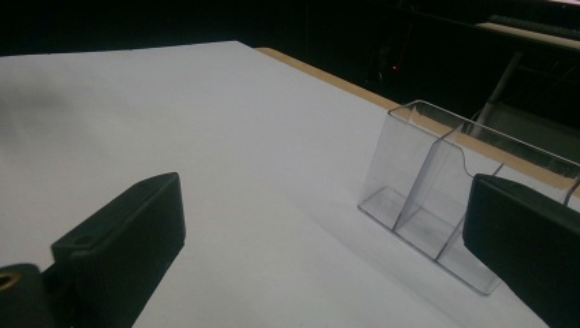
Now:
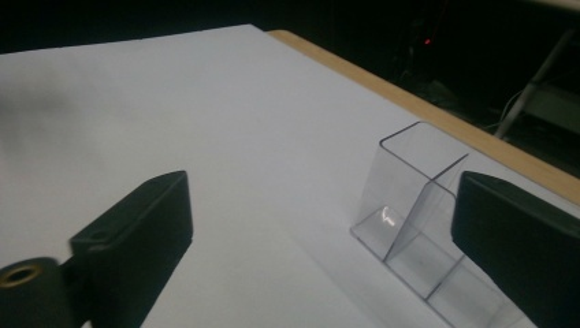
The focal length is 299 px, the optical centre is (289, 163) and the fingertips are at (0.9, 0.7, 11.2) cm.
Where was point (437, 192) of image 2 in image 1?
[441, 152]
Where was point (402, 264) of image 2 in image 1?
[410, 233]
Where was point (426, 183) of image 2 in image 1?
[433, 143]
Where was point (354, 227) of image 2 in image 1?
[362, 204]
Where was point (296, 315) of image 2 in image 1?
[318, 277]
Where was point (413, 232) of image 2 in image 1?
[414, 207]
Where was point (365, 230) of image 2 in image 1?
[372, 206]
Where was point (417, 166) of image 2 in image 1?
[424, 128]
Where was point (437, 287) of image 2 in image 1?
[443, 250]
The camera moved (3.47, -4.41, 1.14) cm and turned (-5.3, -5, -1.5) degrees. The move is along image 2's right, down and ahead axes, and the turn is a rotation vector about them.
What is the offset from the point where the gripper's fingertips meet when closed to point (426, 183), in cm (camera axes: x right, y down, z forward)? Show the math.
Match in image 1: (433, 143)
Lens distortion: small
With the camera's turn undone = (433, 143) rotated by (5.3, 5, 1.5) degrees = (469, 118)
Disparity in y = 118 - 183 = -65 px
Pixels from centre = 118 - 163 = -45 px
Depth = (focal length * move down - pixels from centre * move ahead) / disparity = (299 * (-4.41) - (-45) * 1.14) / (-65) = (-1318.59 - (-51.3)) / (-65) = -1267.29 / (-65) = 19.5 cm
Right of the camera = (x - centre x) * depth / focal length = (426 - 289) * 19.5 / 299 = 8.9 cm
Down from the camera = (y - centre y) * depth / focal length = (183 - 163) * 19.5 / 299 = 1.3 cm
From the fingertips = (right, down, depth) - fingertips = (8.9, 1.3, 19.5) - (0.9, 0.7, 11.2) = (8.0, 0.6, 8.3) cm
Between the fingers? no
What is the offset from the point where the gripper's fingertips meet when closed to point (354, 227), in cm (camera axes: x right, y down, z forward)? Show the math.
Match in image 1: (362, 204)
Lens distortion: small
With the camera's turn undone = (362, 204) rotated by (5.3, 5, 1.5) degrees = (389, 179)
Disparity in y = 179 - 227 = -48 px
Pixels from centre = 179 - 163 = 16 px
Depth = (focal length * move down - pixels from centre * move ahead) / disparity = (299 * (-4.41) - 16 * 1.14) / (-48) = (-1318.59 - 18.24) / (-48) = -1336.83 / (-48) = 27.9 cm
Right of the camera = (x - centre x) * depth / focal length = (354 - 289) * 27.9 / 299 = 6.1 cm
Down from the camera = (y - centre y) * depth / focal length = (227 - 163) * 27.9 / 299 = 6.0 cm
From the fingertips = (right, down, depth) - fingertips = (6.1, 6.0, 27.9) - (0.9, 0.7, 11.2) = (5.2, 5.3, 16.7) cm
Between the fingers? no
